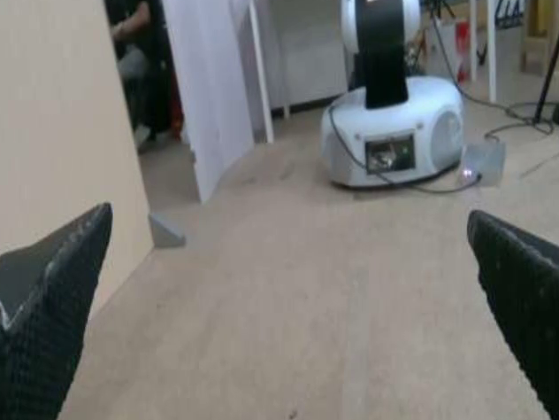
- Can you tell how much farther the camera is from the surface at (x=343, y=87) than from the surface at (x=261, y=213)?
A. 118 cm
B. 258 cm
- A
- Which is closer to where the photo was taken from, the surface at (x=129, y=69) or the surface at (x=52, y=109)?
A. the surface at (x=52, y=109)
B. the surface at (x=129, y=69)
- A
- Estimate how far from the lens the surface at (x=210, y=191) is.
A. 203 cm
B. 101 cm
- A
- Tell me how far into the scene the surface at (x=331, y=256) sits, measured from the camera.
A. 88 cm
B. 196 cm
C. 131 cm
- C
- Could you estimate how far the surface at (x=462, y=90) is from the camera?
A. 252 cm
B. 526 cm
- A
